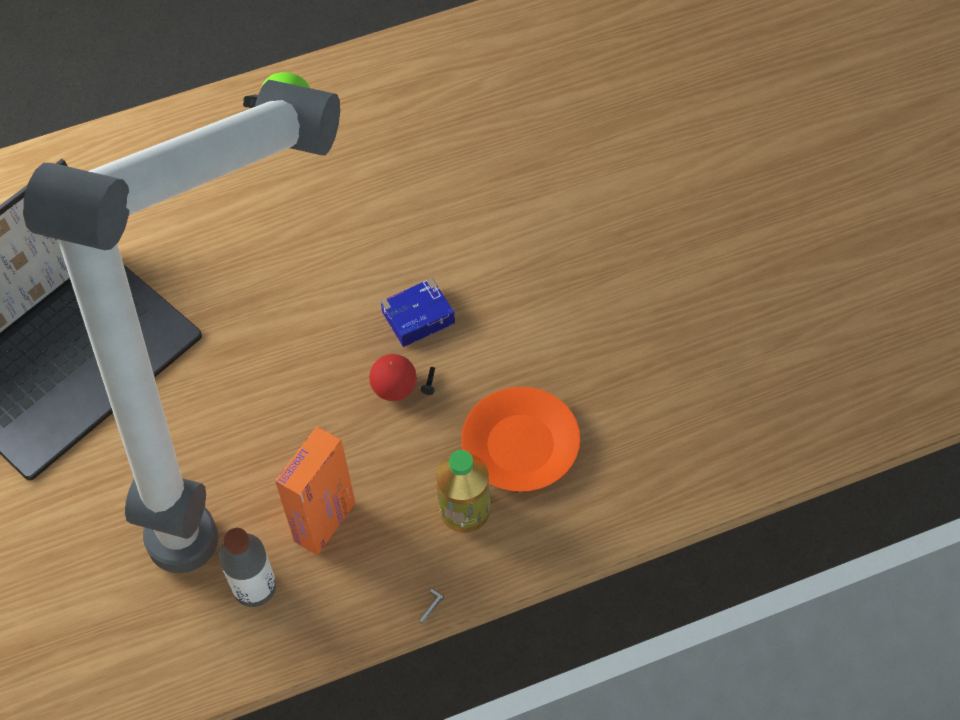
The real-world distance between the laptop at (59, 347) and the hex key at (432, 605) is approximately 2ft.
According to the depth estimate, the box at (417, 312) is 7ft from the camera.
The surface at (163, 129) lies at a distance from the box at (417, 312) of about 2ft.
